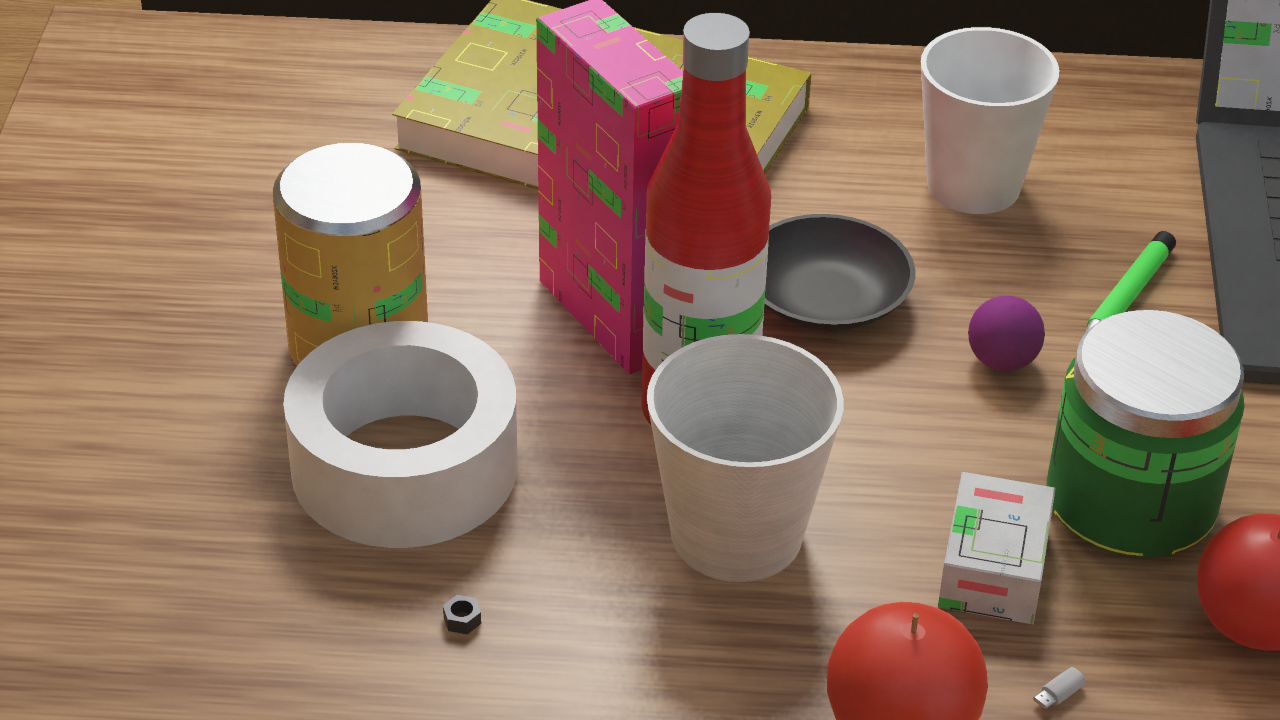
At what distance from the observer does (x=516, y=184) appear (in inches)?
55.11

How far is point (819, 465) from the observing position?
112.6 cm

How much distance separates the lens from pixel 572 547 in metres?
1.184

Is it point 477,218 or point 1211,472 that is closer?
point 1211,472

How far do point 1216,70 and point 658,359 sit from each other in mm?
428

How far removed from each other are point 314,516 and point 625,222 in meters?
0.212

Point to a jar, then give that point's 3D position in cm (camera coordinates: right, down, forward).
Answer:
(1146,433), at (23.5, 3.4, 113.0)

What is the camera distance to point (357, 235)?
1.195m

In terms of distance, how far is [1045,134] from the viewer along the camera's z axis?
1.445 m

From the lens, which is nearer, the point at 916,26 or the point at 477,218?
the point at 477,218

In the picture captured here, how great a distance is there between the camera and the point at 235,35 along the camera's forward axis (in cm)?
150.8

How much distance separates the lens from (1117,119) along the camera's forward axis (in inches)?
57.40

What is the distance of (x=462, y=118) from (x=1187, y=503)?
0.485 meters

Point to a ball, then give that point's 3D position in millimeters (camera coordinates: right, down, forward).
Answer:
(1006, 333), at (189, -14, 1259)

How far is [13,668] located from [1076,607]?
498 mm

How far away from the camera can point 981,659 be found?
3.509 ft

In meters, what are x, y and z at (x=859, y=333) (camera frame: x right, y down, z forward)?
(0.118, -0.014, 1.307)

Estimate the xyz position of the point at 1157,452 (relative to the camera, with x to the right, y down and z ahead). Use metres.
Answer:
(0.241, 0.043, 1.132)
